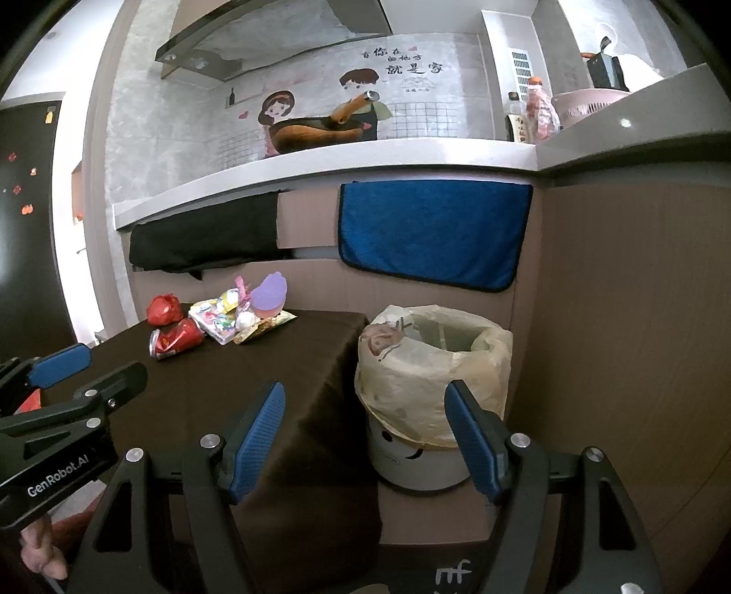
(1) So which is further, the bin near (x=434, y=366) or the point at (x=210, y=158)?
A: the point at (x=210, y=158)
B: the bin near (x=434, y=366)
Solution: A: the point at (x=210, y=158)
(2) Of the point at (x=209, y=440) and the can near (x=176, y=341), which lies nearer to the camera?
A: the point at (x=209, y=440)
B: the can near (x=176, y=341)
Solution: A: the point at (x=209, y=440)
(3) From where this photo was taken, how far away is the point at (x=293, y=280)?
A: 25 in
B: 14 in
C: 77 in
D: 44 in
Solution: A: 25 in
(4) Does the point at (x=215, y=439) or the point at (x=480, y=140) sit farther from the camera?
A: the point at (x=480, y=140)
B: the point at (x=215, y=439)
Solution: A: the point at (x=480, y=140)
